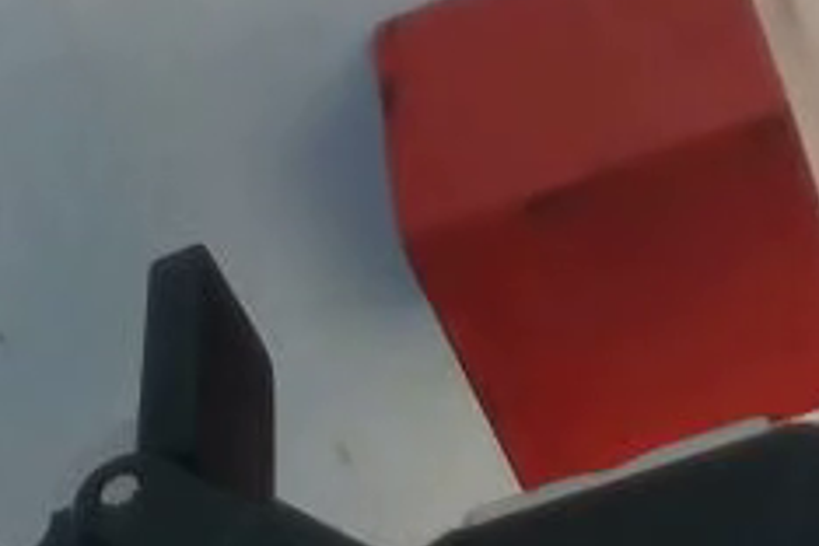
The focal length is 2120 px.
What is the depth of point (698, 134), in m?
0.246
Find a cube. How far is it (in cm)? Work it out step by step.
Pixel: (617, 222)
Opposite edges: (410, 269), (799, 139)
Size in the image = √((799 - 410)² + (269 - 139)²) = 410 px
Actual size ≈ 4.7 cm
Distance from the camera = focal length × actual size / size in the image = 2120 × 4.7 / 410 = 24.3 cm
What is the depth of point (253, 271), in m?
0.318
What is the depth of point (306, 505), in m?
0.351
